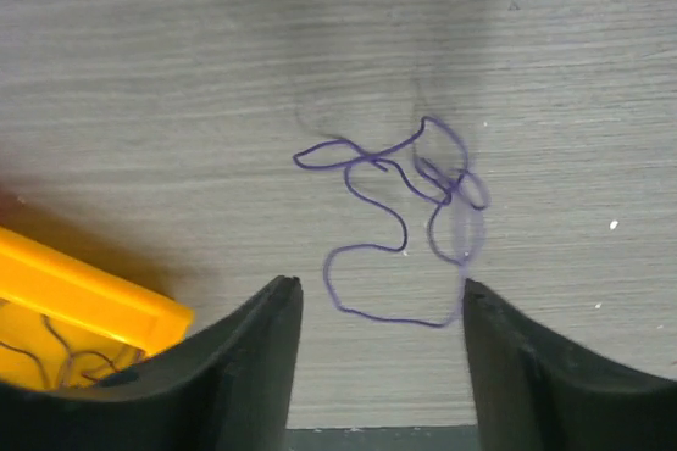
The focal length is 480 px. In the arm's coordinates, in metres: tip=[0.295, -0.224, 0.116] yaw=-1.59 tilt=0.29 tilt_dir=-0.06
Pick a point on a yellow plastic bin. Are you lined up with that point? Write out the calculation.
Yellow plastic bin: pixel (77, 323)
Where the gripper would land: (379, 153)
Error right in the picture ~ -0.153 m
Error up in the picture ~ -0.074 m
Picture right, in the arm's axes = (cos(yaw), sin(yaw)) = (cos(-1.59), sin(-1.59)) = (-0.019, -1.000)
Picture up, in the arm's axes = (-sin(yaw), cos(yaw)) = (1.000, -0.019)
Move = error right * picture right + error up * picture up = -0.153 * (-0.019, -1.000) + (-0.074) * (1.000, -0.019) = (-0.071, 0.154) m
Goal = tip + move = (0.295, -0.224) + (-0.071, 0.154) = (0.224, -0.070) m
Length of the move = sqrt((-0.071)**2 + 0.154**2) = 0.170 m
Lined up (within 0.02 m)? 0.170 >= 0.02, so no
